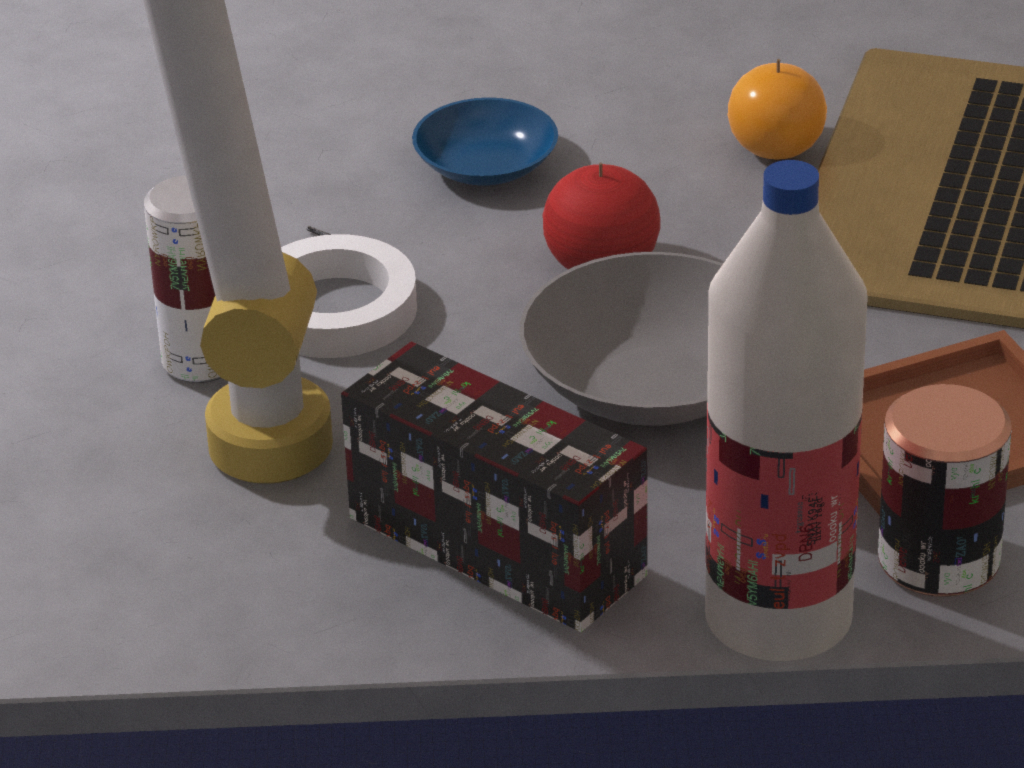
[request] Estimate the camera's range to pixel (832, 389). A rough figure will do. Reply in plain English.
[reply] Pixel (832, 389) appears at a camera distance of 1.8 meters.
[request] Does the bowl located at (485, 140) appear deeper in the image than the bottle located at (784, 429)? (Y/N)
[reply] Y
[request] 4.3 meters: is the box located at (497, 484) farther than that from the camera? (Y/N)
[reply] N
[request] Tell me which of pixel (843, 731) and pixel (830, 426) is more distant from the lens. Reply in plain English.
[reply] In terms of distance to the camera, between pixel (843, 731) and pixel (830, 426) the larger belongs to pixel (843, 731).
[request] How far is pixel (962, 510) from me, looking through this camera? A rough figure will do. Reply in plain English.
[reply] From where the picture was taken, pixel (962, 510) is about 1.9 meters away.
